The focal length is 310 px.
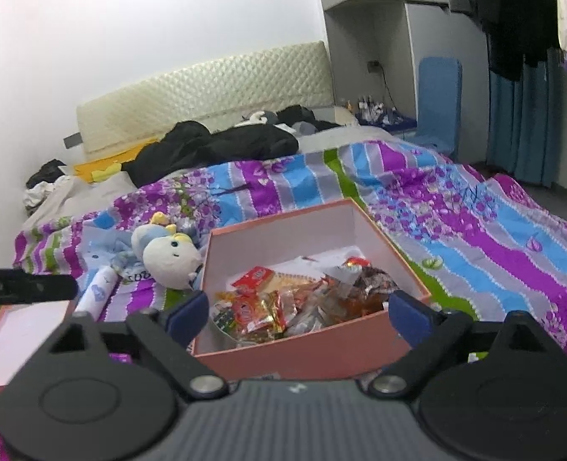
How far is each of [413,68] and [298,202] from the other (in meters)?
1.429

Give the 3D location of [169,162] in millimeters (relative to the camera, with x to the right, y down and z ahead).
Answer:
(-425, -246, 1084)

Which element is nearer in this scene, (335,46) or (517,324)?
(517,324)

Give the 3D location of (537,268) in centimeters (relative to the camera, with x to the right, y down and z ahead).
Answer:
(50.2, 8.3, 46.4)

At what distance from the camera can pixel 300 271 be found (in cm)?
64.9

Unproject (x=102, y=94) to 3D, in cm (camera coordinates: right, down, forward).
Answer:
(-129.5, -93.8, 178.3)

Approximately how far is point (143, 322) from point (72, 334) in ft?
0.078

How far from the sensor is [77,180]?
1277 millimetres

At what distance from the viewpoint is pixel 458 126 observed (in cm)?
148.2

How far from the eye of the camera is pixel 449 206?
709mm

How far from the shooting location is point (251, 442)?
1.66 inches

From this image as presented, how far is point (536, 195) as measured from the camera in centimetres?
163.2

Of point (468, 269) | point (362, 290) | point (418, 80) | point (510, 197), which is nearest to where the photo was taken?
point (362, 290)

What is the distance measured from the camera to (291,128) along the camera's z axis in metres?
1.455

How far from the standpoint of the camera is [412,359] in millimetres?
64

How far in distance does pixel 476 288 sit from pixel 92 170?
208.2 cm

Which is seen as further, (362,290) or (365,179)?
(365,179)

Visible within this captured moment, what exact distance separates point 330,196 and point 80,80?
203.2 centimetres

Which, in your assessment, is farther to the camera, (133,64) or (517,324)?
(133,64)

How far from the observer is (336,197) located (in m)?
0.886

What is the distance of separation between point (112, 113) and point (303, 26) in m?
1.456

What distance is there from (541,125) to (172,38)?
101.75 inches

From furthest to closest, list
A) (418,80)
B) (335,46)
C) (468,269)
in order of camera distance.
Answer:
(335,46) → (418,80) → (468,269)
